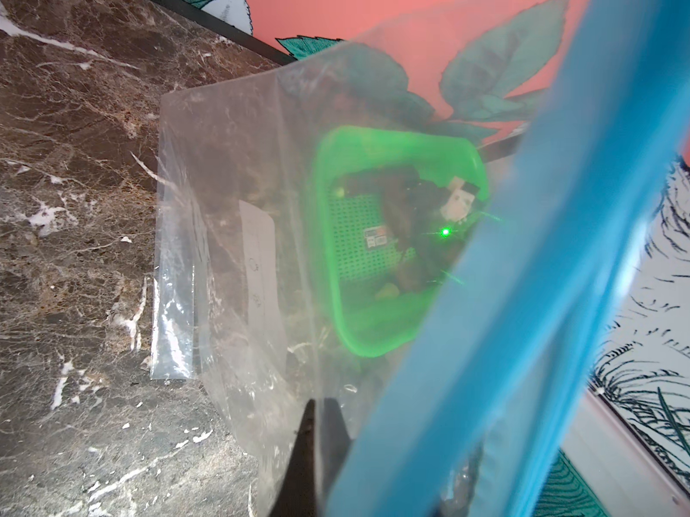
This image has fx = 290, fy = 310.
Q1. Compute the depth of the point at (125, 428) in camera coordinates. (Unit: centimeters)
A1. 27.9 centimetres.

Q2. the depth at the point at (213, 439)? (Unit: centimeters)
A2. 33.1 centimetres.

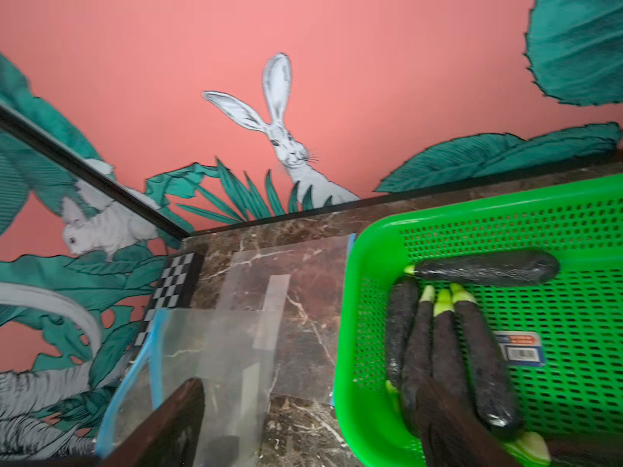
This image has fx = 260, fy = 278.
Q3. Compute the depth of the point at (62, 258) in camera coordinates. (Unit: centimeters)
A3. 60.8 centimetres.

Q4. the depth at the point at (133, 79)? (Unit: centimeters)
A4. 44.2 centimetres.

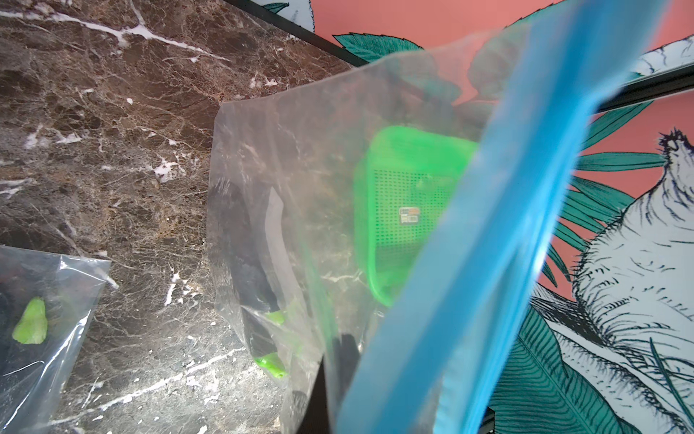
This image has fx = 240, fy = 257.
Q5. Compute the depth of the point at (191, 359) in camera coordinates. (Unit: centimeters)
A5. 32.3 centimetres.

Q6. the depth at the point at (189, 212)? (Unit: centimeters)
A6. 32.7 centimetres.

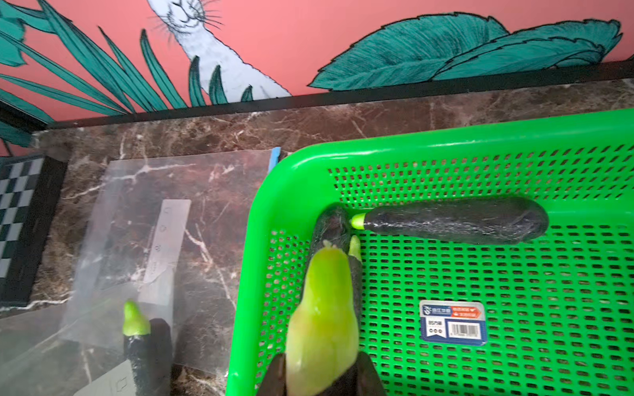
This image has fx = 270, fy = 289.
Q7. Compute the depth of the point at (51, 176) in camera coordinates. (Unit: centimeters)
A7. 47.5 centimetres.

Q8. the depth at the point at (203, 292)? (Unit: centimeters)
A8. 33.6 centimetres.

